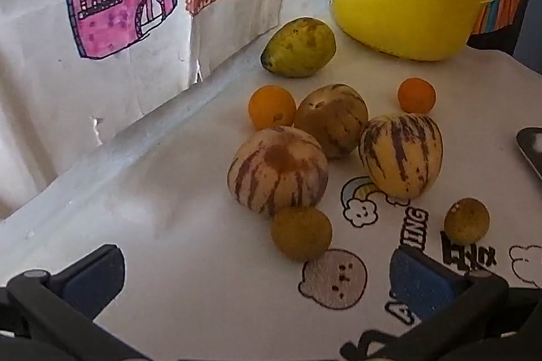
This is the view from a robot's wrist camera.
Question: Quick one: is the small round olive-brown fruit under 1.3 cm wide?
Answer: No.

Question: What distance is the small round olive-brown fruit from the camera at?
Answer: 19.1 cm.

